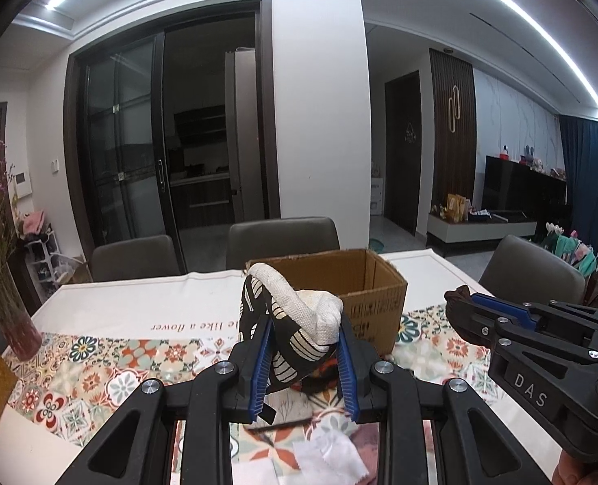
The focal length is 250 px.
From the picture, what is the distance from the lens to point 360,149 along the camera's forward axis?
144.3cm

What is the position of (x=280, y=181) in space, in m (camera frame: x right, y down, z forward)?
(-0.112, -0.366, 1.460)

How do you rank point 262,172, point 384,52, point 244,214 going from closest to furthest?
point 262,172 < point 244,214 < point 384,52

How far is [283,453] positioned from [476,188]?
323.7 centimetres

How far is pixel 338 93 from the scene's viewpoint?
1.297 m

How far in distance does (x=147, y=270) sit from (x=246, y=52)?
1485 mm

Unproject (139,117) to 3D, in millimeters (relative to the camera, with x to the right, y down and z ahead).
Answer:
(-1052, -847, 1252)

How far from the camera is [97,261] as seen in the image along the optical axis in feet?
2.257

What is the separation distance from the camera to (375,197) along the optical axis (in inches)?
143.21

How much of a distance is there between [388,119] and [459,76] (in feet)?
4.546

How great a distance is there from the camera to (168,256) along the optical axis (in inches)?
29.06

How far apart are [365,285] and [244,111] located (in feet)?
4.711

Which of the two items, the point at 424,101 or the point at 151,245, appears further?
the point at 424,101

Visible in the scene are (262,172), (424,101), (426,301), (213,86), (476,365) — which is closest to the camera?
(476,365)

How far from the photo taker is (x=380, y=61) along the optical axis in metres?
2.670

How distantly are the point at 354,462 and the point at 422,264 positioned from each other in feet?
2.083

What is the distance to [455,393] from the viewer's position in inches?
2.14

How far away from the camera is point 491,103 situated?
2.052 meters

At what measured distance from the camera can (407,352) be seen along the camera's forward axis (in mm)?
392

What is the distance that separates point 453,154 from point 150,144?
2.846 meters

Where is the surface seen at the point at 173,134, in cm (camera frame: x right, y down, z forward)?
(-180.8, -159.1, 304.8)

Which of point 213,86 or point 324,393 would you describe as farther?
point 213,86
